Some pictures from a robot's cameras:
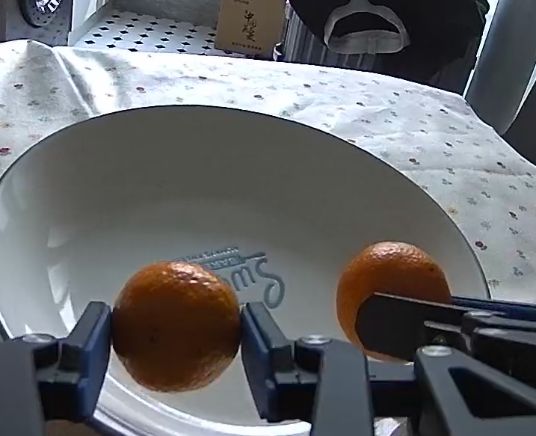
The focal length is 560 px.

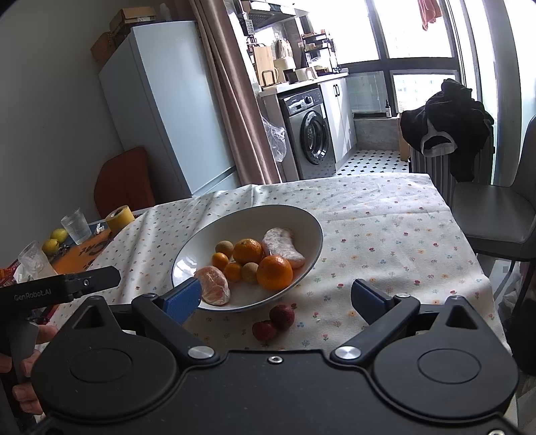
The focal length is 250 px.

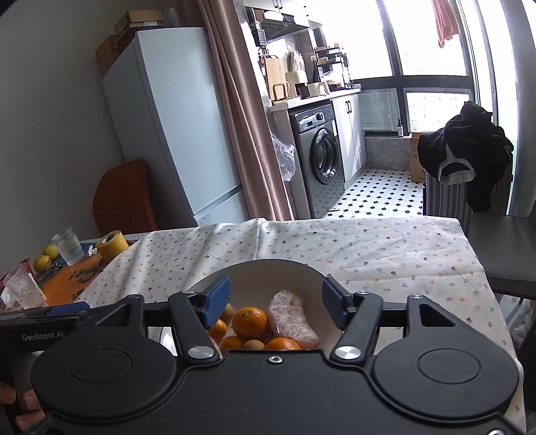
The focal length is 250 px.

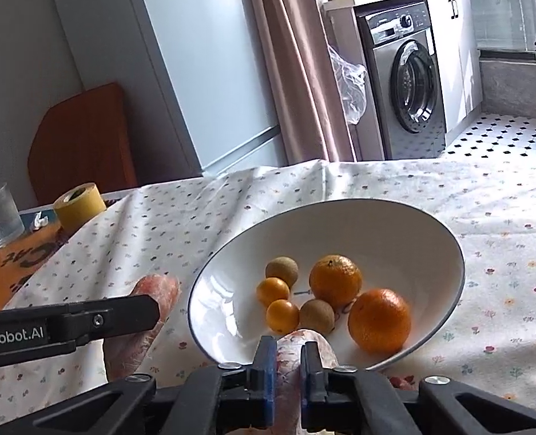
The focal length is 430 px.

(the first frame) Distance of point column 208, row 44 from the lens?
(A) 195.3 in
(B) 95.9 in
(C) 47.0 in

B

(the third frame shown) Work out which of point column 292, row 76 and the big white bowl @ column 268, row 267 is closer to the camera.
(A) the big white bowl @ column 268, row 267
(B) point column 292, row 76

A

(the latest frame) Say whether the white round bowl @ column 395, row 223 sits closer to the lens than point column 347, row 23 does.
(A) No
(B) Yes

B

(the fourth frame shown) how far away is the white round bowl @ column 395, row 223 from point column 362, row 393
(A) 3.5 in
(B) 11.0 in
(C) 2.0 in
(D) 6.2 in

B

